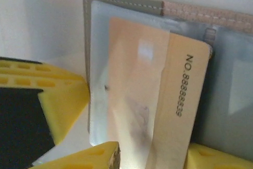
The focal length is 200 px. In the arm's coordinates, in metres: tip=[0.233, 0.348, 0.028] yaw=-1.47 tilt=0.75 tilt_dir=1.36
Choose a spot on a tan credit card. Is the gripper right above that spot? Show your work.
Tan credit card: pixel (184, 84)
Where the gripper would land: (158, 147)
Gap right in the picture: about 0.012 m
Gap up in the picture: about 0.034 m
Picture right, in the arm's axes = (cos(yaw), sin(yaw)) = (cos(-1.47), sin(-1.47)) = (0.101, -0.995)
Picture up, in the arm's axes = (-sin(yaw), cos(yaw)) = (0.995, 0.101)
Move = gap right * picture right + gap up * picture up = 0.012 * (0.101, -0.995) + 0.034 * (0.995, 0.101) = (0.035, -0.009) m
Goal = tip + move = (0.233, 0.348) + (0.035, -0.009) = (0.268, 0.339) m
Distance to move = sqrt(0.035^2 + (-0.009)^2) = 0.036 m
Lined up (within 0.02 m)? 0.036 >= 0.02, so no
